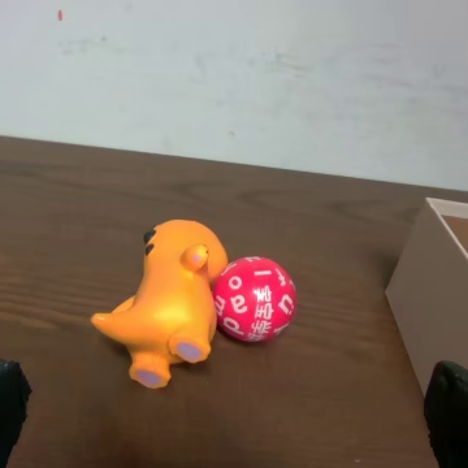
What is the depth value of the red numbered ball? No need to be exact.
29 cm
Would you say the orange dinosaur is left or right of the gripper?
left
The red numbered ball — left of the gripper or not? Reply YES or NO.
NO
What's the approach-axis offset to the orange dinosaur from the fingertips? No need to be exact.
13 cm
